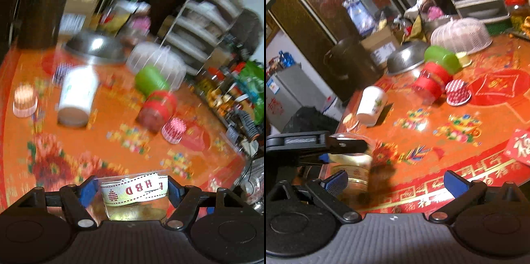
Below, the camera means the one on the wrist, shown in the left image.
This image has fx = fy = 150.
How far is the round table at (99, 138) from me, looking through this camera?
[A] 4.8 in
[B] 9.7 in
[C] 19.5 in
[B]
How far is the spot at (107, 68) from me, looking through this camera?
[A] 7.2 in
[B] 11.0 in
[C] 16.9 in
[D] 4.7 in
[C]
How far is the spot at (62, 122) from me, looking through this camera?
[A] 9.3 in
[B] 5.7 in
[A]
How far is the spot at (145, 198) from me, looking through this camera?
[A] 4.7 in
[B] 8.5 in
[A]
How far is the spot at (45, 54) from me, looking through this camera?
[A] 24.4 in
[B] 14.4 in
[B]
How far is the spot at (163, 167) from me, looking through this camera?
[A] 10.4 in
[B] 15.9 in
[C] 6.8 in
[A]
